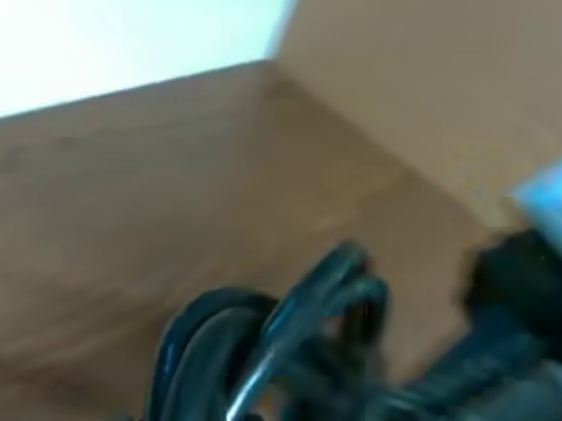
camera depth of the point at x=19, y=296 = 21.5 in
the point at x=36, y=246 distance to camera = 23.5 in
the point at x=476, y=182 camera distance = 37.5 in
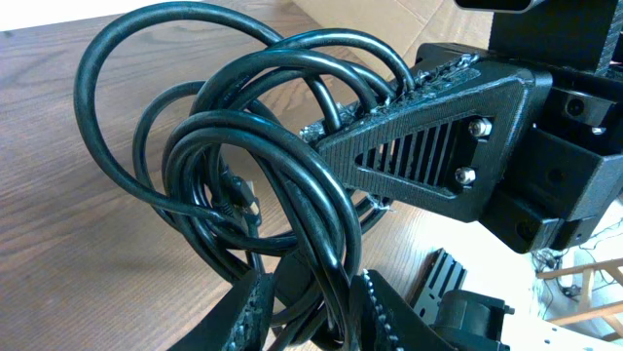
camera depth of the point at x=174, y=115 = 20.4 in
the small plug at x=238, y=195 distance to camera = 5.3 in
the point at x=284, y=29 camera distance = 31.2 in
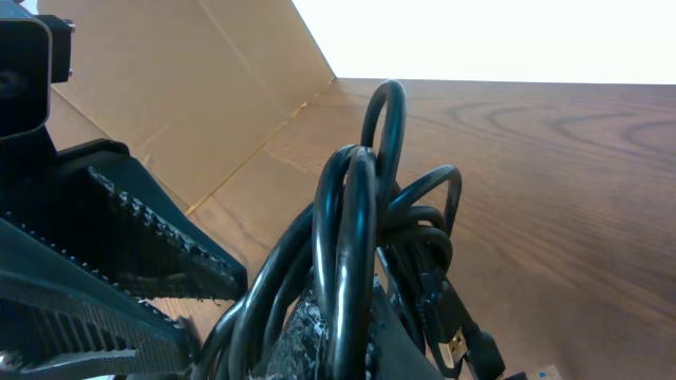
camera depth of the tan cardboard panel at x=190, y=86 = 34.8 in
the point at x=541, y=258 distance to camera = 16.0 in
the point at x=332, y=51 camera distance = 40.5 in
